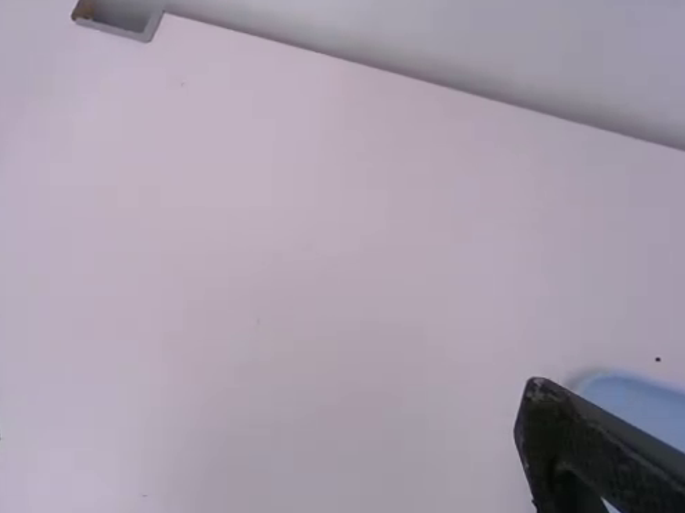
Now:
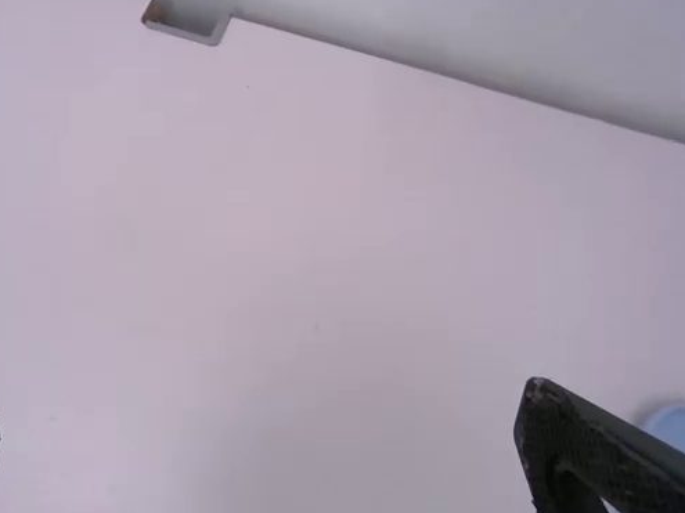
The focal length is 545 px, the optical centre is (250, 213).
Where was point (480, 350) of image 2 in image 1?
[421, 334]
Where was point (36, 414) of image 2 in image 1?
out of view
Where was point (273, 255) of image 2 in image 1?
[215, 251]
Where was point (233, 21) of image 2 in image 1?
[166, 17]
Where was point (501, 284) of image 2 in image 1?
[439, 268]
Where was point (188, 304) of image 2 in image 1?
[131, 306]
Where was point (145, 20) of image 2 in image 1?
[76, 16]
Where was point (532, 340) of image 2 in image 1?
[469, 321]
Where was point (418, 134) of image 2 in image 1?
[355, 126]
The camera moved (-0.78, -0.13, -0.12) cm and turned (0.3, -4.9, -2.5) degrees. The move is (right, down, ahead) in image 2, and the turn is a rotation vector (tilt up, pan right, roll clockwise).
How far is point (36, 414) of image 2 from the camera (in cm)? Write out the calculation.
In image 1: out of view, so can't triangulate
Estimated depth ≈ 30.8 cm
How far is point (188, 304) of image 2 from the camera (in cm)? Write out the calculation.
In image 1: (131, 306)
Lens distortion: small
With the camera's turn undone = (131, 306) rotated by (-0.3, 4.9, 2.5) degrees = (175, 303)
Parallax in x = 175 - 188 = -13 px
Pixels from centre = 175 - 250 = -75 px
Depth = (focal length * move right - pixels from centre * move ahead) / parallax = (545 * (-0.78) - (-75) * (-0.12)) / (-13) = (-425.1 - 9) / (-13) = -434.1 / (-13) = 33.4 cm
